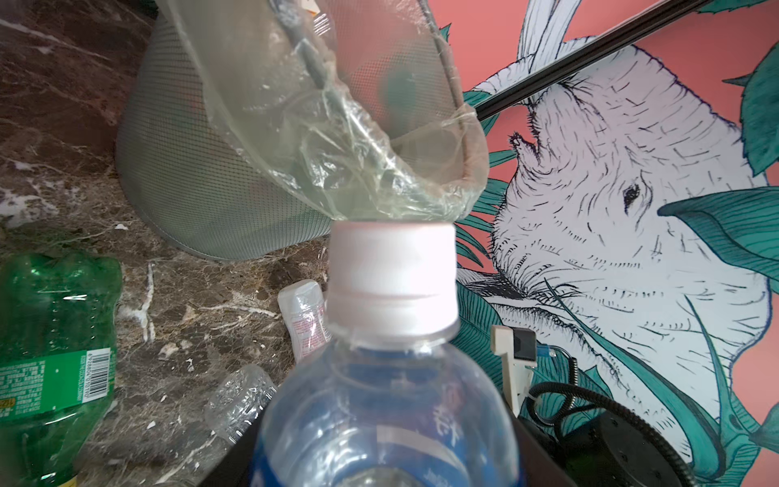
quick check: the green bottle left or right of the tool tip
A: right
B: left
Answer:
B
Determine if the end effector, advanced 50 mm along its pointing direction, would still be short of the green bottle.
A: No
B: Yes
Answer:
B
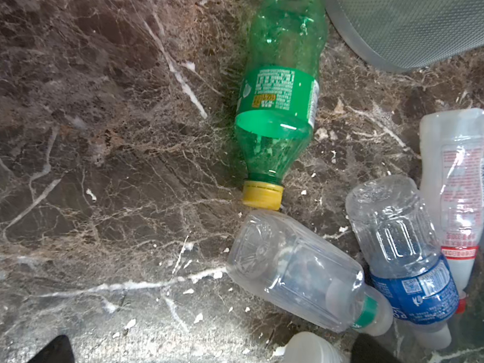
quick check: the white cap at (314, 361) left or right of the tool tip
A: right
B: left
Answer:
A
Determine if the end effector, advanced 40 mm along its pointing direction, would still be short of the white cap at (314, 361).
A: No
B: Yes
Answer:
B
